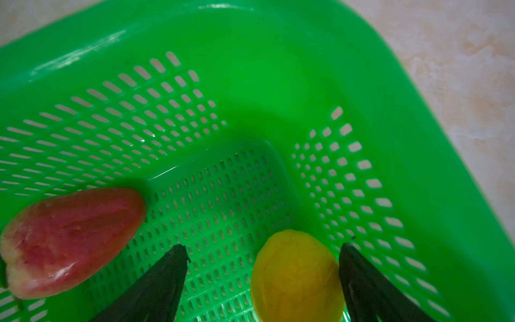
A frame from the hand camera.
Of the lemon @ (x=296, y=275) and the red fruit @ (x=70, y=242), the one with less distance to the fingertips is the lemon.
